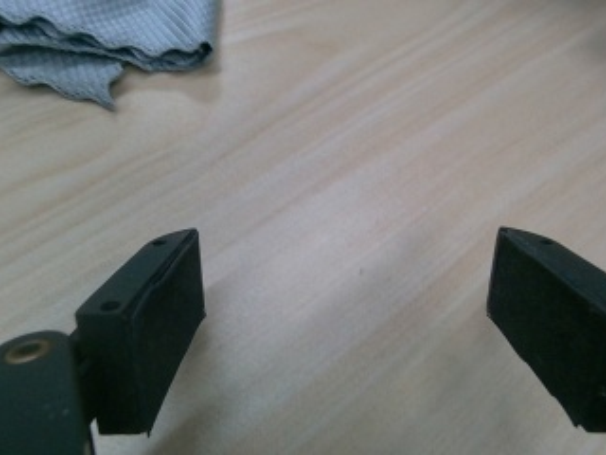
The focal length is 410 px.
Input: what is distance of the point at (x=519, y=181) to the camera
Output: Roughly 14.8cm.
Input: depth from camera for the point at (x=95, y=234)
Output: About 12.0cm.
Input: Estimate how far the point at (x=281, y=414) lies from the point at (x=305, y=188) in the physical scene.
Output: approx 6.8cm
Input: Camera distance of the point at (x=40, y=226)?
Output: It's roughly 11.9cm from the lens.
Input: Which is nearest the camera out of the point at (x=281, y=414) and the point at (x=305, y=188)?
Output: The point at (x=281, y=414), I think.
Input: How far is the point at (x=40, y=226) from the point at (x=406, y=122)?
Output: Estimated: 12.7cm.
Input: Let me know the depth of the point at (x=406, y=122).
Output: Looks like 15.5cm.
